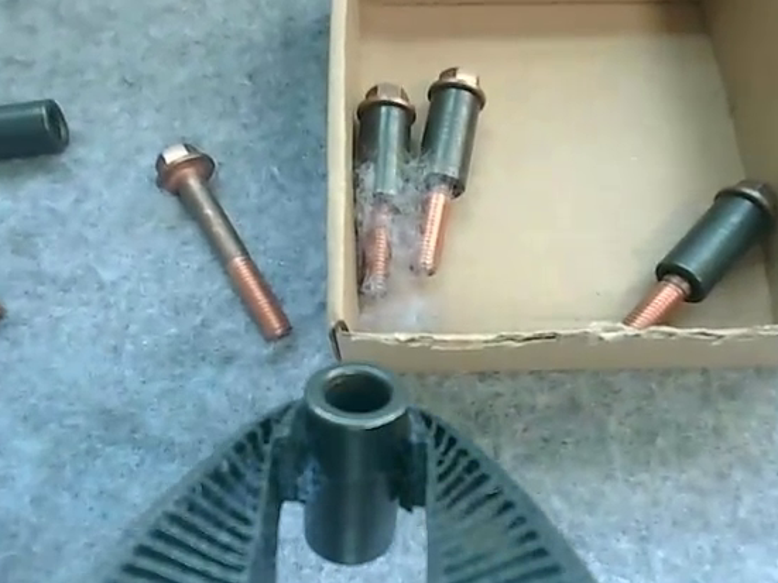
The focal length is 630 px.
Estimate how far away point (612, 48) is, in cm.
25.0
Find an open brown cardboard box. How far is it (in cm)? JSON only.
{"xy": [339, 175], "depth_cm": 17.1}
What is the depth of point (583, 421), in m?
0.202
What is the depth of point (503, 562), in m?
0.087
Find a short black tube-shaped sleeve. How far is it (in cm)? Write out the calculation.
Position in the image: (9, 129)
Endpoints: (3, 105), (10, 160)
Apparent size = √((10 - 3)² + (160 - 105)²) = 55 px
True size ≈ 1.8 cm
Depth = focal length · true size / apparent size = 630 · 1.8 / 55 = 20.6 cm
